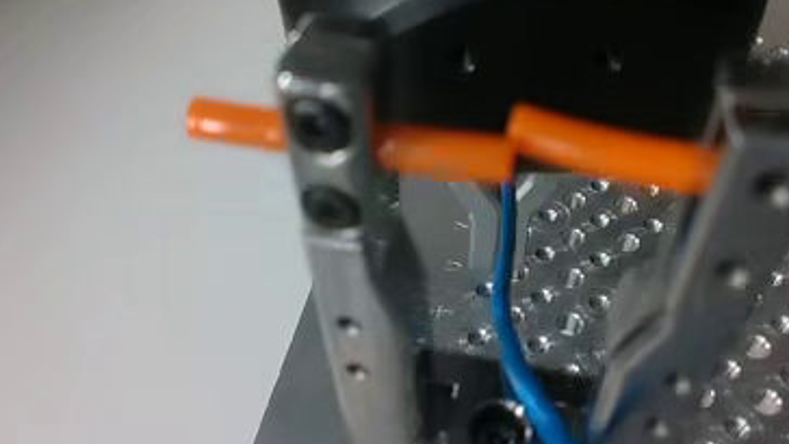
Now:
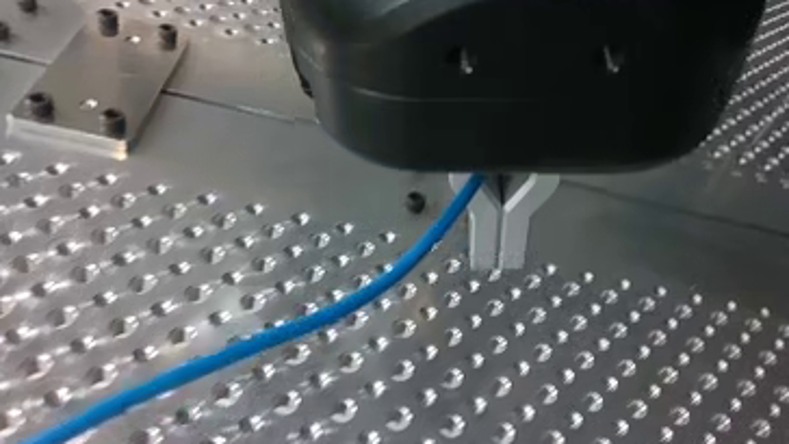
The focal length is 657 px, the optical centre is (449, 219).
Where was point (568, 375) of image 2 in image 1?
out of view
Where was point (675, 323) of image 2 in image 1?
out of view
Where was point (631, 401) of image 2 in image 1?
out of view
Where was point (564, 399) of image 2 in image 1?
out of view
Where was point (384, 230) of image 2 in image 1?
out of view
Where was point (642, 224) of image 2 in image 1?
out of view
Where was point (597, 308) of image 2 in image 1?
out of view
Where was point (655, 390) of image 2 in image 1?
out of view
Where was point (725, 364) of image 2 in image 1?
out of view
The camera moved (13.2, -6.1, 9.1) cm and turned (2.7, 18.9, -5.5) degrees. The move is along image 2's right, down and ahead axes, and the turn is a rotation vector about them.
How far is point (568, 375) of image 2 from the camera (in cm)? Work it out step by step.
Same point in image 1: out of view, so can't triangulate
Estimated depth ≈ 27.5 cm
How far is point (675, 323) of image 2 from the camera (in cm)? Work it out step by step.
Same point in image 1: out of view, so can't triangulate
Estimated depth ≈ 31.6 cm
